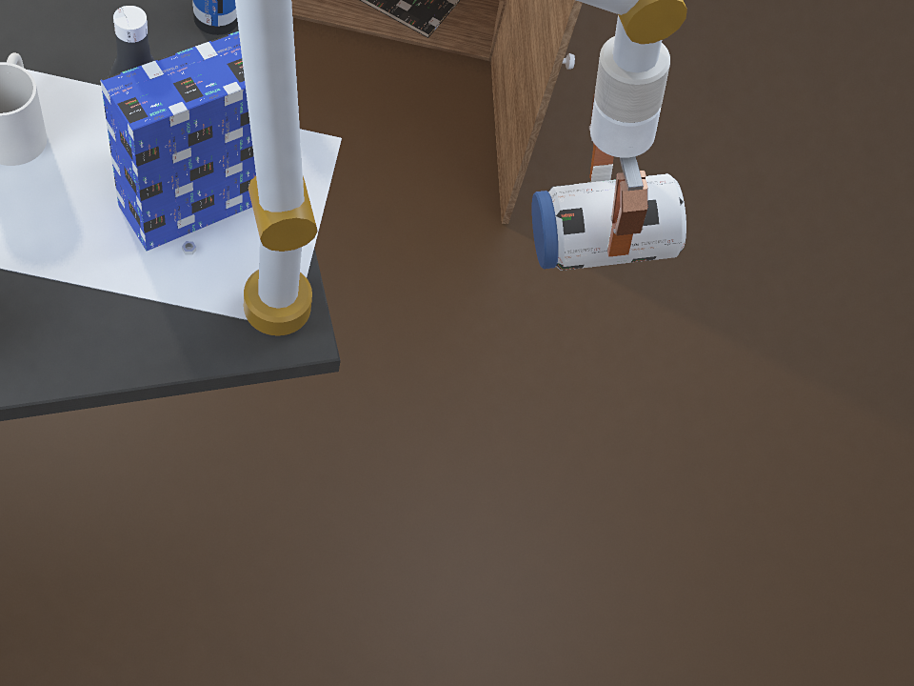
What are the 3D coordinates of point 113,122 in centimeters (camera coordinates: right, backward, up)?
(-32.6, -116.5, 21.0)

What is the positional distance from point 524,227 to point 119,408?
89.3 cm

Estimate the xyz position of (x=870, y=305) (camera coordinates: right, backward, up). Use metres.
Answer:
(0.871, -2.580, 0.079)

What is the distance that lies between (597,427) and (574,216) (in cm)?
112.5

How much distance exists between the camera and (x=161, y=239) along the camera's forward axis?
128.6 cm

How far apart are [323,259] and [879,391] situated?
1150mm

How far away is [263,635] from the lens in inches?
80.49

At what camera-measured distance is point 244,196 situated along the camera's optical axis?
1.31 metres

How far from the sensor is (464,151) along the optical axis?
2612 millimetres

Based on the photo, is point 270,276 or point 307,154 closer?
point 270,276

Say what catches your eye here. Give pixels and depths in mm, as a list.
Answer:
- mug [23,122]: 1267 mm

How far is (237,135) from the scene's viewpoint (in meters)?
1.21

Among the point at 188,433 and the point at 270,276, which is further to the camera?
the point at 188,433

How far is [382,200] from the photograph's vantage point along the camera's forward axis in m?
2.52

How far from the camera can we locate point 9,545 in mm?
2052

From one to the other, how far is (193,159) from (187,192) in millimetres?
51

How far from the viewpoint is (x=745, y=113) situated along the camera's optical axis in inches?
109.91

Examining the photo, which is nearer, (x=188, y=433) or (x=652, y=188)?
(x=652, y=188)
